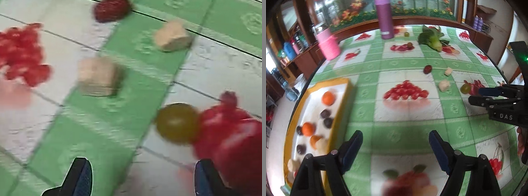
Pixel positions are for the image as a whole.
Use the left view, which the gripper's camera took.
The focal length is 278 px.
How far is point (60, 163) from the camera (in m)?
0.158
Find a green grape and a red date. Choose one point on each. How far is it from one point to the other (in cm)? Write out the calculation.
Green grape: pixel (178, 123), depth ≈ 15.8 cm
Red date: pixel (113, 8), depth ≈ 20.0 cm
Gap across the image ≈ 9.1 cm
Depth gap = 20.0 - 15.8 = 4.2 cm
Straight-line distance = √(gap across the image² + depth gap²) = √(9.1² + 4.2²) = 10.0 cm
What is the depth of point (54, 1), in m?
0.229
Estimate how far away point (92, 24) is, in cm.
21.0
